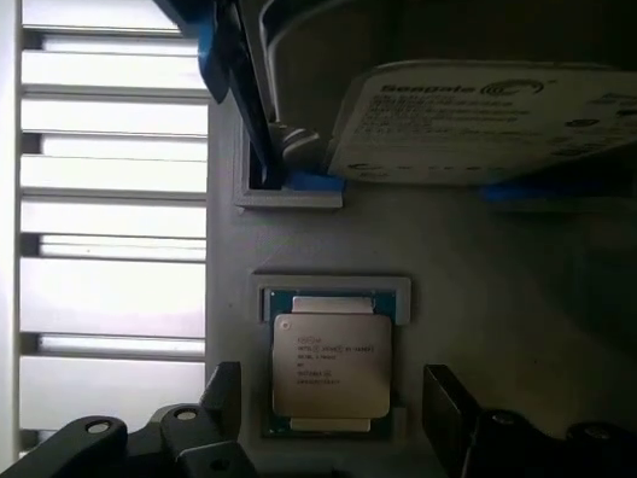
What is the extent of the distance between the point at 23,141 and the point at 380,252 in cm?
14.7

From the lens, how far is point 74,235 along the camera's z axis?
0.183 m

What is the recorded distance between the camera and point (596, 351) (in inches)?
7.27

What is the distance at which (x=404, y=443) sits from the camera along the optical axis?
0.567ft

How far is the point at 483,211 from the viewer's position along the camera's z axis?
18.1 cm

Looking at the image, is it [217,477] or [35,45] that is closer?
[217,477]

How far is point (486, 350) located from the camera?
183mm

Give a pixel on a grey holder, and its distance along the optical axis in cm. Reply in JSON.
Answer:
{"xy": [512, 307], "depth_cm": 18.3}

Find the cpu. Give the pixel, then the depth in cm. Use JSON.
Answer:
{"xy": [332, 365], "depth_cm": 16.7}

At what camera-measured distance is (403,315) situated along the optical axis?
0.565 ft

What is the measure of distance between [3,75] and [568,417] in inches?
10.08

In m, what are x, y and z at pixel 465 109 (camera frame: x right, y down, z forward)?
(0.023, -0.021, 0.077)

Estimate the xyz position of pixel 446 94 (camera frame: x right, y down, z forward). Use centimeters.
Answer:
(1.9, -2.1, 7.0)

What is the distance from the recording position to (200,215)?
183 mm

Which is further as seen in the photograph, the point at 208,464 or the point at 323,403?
the point at 323,403

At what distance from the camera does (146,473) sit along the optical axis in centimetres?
9.4

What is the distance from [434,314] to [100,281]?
0.131m

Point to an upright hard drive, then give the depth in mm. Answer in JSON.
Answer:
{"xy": [486, 116], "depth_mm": 81}

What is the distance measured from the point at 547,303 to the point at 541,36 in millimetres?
154

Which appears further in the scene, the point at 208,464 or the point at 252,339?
the point at 252,339
